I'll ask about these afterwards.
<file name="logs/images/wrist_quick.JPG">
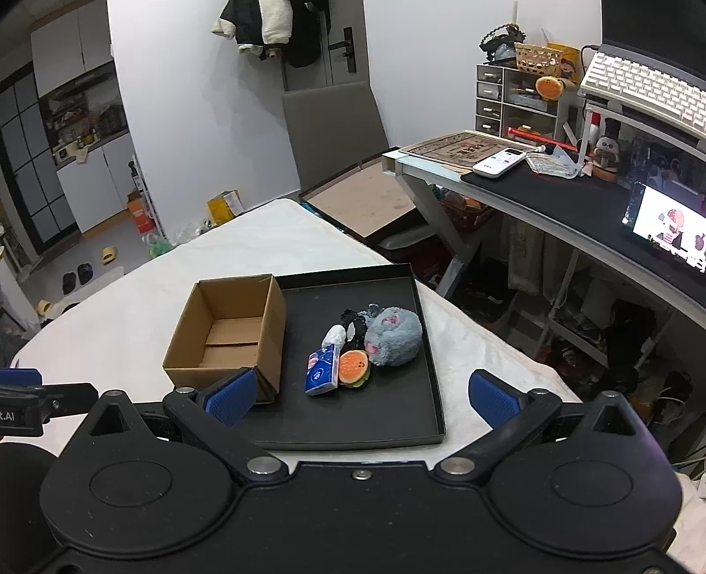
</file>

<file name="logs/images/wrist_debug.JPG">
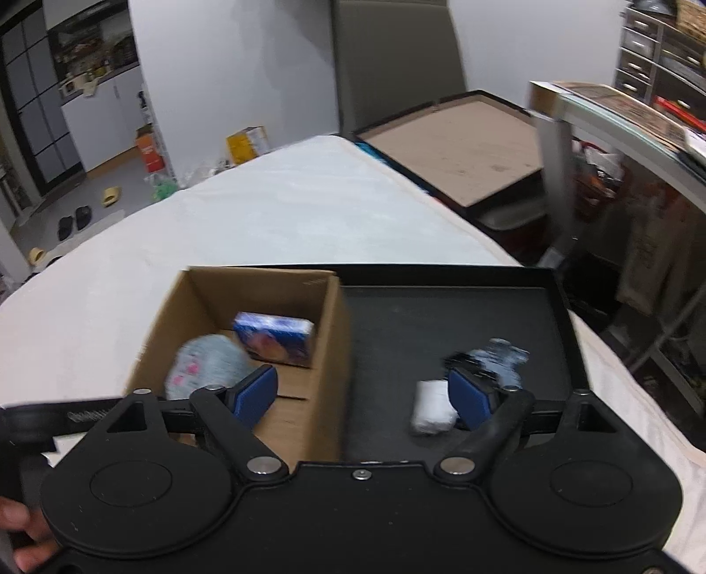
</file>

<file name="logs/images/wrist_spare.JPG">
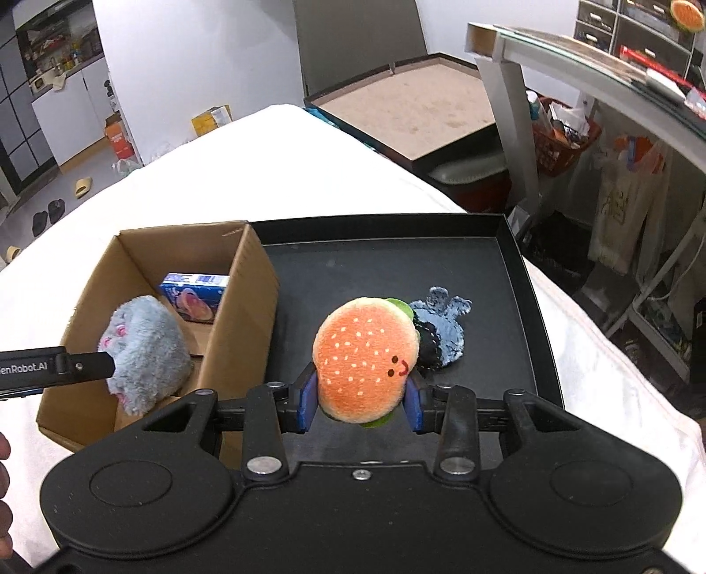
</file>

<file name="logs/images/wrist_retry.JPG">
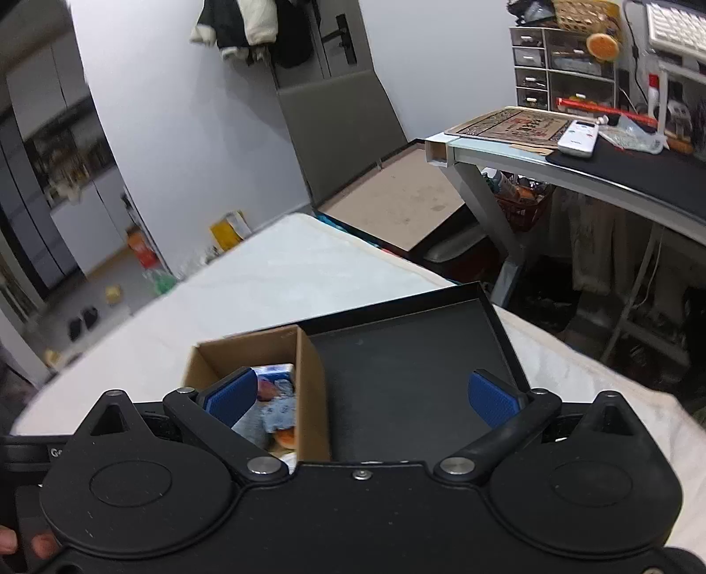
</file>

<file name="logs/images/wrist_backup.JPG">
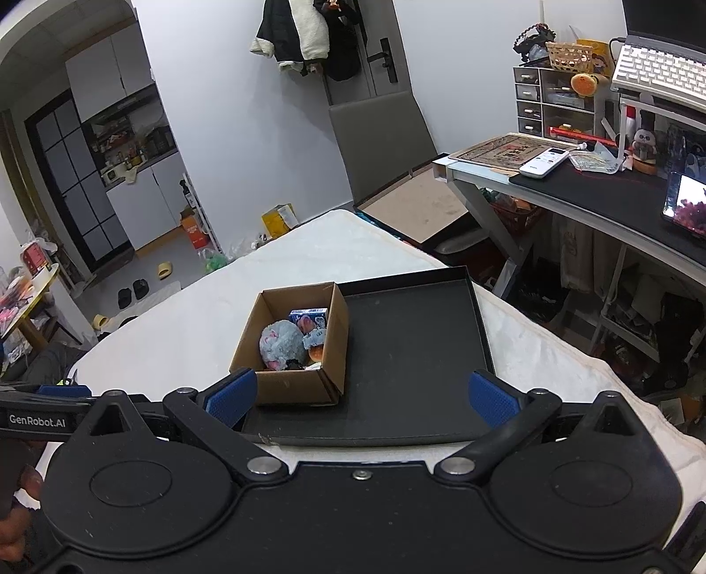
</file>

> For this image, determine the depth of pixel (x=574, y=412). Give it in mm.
Pixel (x=574, y=412) sits about 75mm away.
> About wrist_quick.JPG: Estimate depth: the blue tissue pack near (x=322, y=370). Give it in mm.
Somewhere near 446mm.
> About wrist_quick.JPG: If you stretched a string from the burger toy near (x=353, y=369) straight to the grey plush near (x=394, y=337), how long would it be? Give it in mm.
roughly 73mm
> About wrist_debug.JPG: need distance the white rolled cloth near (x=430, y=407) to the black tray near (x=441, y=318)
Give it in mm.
114mm or so.
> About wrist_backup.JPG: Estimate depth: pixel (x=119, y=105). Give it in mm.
That's 1877mm.
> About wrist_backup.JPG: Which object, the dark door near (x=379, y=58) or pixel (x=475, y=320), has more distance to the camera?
The dark door near (x=379, y=58) sits farther back.
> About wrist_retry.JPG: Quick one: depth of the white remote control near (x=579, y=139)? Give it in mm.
293mm, roughly.
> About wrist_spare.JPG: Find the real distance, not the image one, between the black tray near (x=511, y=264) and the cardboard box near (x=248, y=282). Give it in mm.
241mm
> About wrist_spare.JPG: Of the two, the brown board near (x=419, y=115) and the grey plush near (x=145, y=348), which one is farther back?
The farther one is the brown board.
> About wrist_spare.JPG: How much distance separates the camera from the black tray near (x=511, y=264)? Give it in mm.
It's about 299mm away.
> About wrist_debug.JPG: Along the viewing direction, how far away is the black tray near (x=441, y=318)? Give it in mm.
Depth: 332mm.
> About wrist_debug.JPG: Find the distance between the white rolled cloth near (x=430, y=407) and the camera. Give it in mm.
Its depth is about 241mm.
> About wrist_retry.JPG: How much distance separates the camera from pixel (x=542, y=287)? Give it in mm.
Estimated at 696mm.
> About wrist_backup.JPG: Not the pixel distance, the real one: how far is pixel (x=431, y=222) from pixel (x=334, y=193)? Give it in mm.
Best guess: 1203mm.
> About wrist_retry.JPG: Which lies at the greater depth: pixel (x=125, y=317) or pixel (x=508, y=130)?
It would be pixel (x=125, y=317).
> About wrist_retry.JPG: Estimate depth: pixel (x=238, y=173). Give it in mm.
1476mm, roughly.
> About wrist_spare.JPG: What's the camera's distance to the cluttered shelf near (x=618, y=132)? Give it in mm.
Its depth is about 423mm.
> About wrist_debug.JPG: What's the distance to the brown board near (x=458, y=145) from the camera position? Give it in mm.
Approximately 590mm.
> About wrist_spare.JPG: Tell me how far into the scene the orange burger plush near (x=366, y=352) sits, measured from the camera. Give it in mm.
Somewhere near 120mm.
